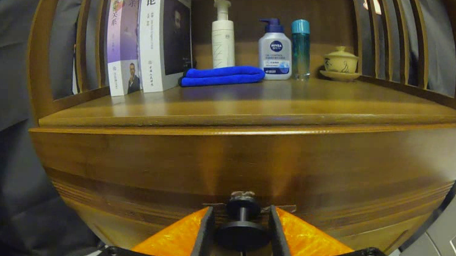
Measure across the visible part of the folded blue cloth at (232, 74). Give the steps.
Physical span ≈ 13.2 cm
Edge pixels: (182, 78), (265, 73)
Span in pixels = √((265 - 182)² + (78 - 73)²) = 83 px
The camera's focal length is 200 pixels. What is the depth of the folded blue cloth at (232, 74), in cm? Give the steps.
Distance from the camera = focal length · physical span / span in pixels = 200 · 13.2 / 83 = 31.8 cm
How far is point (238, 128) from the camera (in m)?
0.13
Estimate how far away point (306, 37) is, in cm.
32.9
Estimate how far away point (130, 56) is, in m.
0.26
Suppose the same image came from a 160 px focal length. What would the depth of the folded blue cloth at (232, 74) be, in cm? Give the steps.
Distance from the camera = focal length · physical span / span in pixels = 160 · 13.2 / 83 = 25.4 cm
